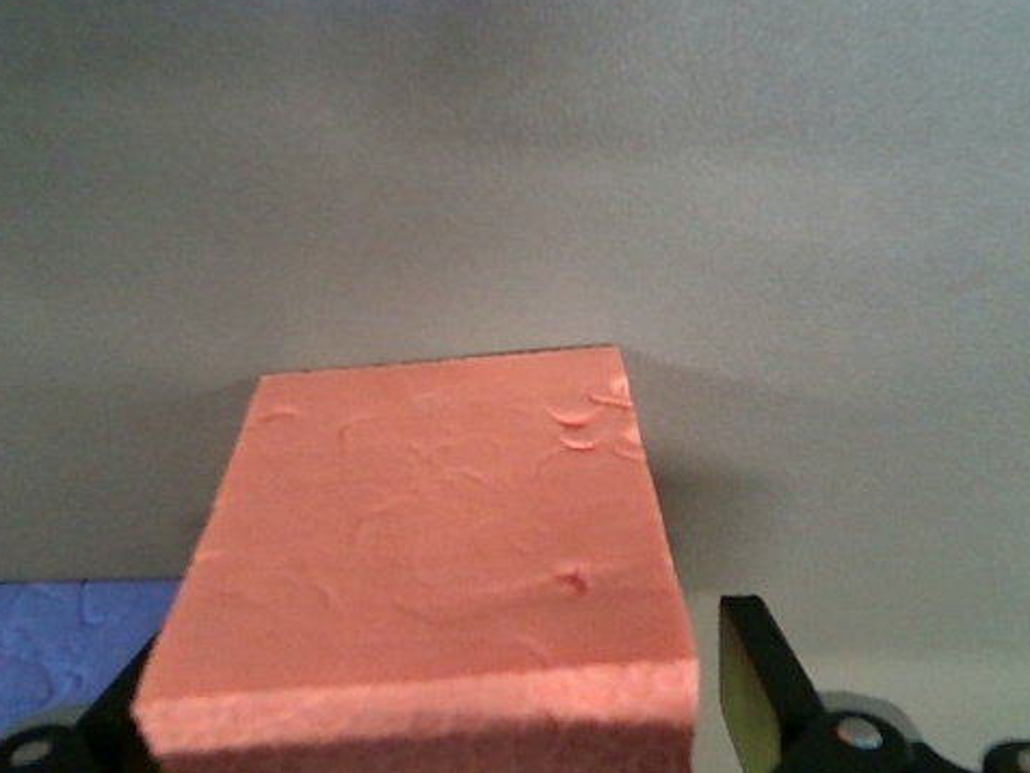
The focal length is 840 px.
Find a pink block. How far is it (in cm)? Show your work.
Location: (427, 624)
Edges: (185, 583), (676, 583)
Apparent size = 676 − 185 = 491 px
Actual size ≈ 5.7 cm
Depth = focal length × actual size ÷ apparent size = 840 × 5.7 ÷ 491 = 9.8 cm
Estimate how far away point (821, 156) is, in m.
0.12
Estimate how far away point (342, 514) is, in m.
0.11
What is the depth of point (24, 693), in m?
0.14
